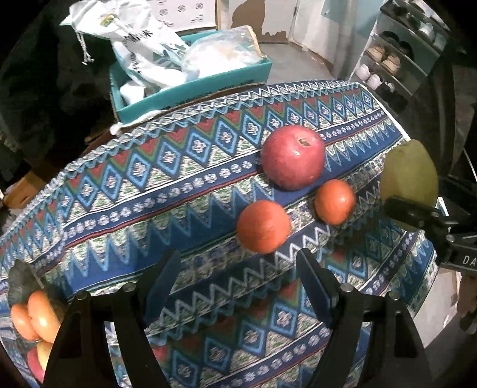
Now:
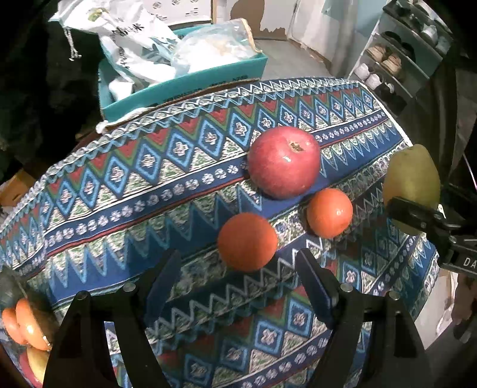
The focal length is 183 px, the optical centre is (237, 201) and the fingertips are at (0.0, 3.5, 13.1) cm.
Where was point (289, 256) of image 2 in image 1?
[300, 242]
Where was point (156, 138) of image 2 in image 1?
[175, 137]
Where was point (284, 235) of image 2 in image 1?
[295, 222]
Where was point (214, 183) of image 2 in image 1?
[231, 177]
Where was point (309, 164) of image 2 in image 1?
[315, 158]
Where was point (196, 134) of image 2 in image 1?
[213, 133]
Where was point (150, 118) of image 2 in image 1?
[169, 119]
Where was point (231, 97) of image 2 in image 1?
[242, 100]
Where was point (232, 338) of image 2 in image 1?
[250, 320]
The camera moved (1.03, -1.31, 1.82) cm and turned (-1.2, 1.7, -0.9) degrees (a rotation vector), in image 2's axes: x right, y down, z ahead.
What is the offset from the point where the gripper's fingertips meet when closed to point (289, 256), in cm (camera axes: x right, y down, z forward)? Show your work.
Match in image 1: (300, 242)
Lens distortion: too large to triangulate
Depth ≈ 16.5 cm
Right of the camera ≈ 5.0 cm
Down from the camera ≈ 5.3 cm
Offset = (right, down, depth) − fingertips = (5.0, 5.3, 16.5) − (0.0, 3.5, 13.1) = (5.0, 1.8, 3.4) cm
If I closed now, would that point be between the fingertips? no
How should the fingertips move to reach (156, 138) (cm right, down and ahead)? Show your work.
Match in image 1: (175, 137)
Lens distortion: too large to triangulate
Depth ≈ 17.2 cm
Right of the camera ≈ -8.5 cm
Down from the camera ≈ -6.6 cm
Offset = (right, down, depth) − fingertips = (-8.5, -6.6, 17.2) − (0.0, 3.5, 13.1) = (-8.5, -10.1, 4.1) cm
If I closed now, would that point be between the fingertips? no
